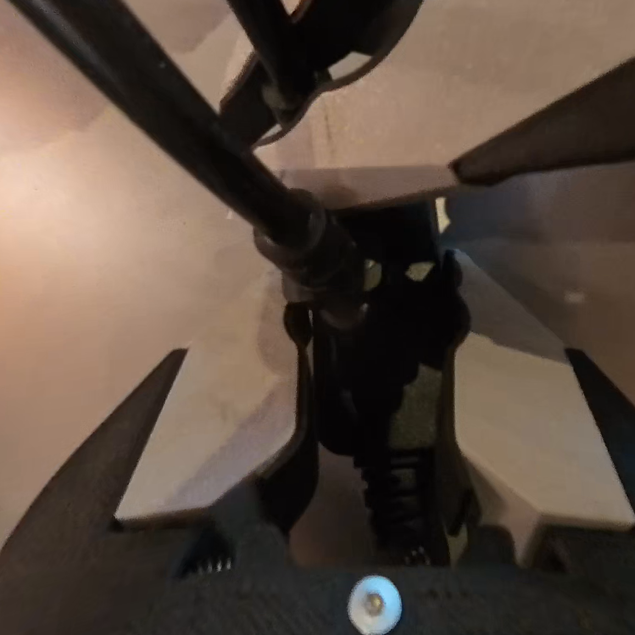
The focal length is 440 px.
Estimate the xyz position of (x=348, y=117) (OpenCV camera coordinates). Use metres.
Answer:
(0.006, -0.034, 0.073)

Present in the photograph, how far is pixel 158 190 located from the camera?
0.669ft

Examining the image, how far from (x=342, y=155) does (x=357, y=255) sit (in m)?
0.021

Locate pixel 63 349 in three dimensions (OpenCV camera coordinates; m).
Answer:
(-0.102, 0.012, 0.202)

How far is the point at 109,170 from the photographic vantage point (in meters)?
0.217

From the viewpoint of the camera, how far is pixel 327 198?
0.085 m

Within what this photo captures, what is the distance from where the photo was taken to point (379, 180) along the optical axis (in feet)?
0.240

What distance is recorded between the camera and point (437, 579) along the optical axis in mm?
52

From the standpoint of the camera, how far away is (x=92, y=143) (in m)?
0.225

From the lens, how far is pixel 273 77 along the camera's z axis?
8.3 centimetres

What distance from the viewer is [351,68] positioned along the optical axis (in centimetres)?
16.5

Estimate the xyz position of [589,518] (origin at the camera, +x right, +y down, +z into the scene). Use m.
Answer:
(0.039, 0.028, 0.059)

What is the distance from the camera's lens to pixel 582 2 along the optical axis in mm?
48
